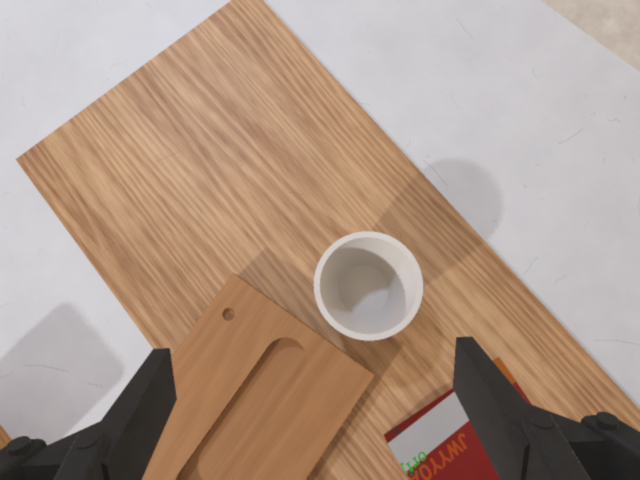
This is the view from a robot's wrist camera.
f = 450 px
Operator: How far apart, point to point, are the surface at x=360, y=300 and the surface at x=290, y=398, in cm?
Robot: 8
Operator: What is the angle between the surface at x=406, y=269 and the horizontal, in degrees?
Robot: 78
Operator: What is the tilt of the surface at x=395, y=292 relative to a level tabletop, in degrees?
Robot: 71
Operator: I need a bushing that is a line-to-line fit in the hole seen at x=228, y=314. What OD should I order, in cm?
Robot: 1
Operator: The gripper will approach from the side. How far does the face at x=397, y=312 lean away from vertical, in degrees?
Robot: 15
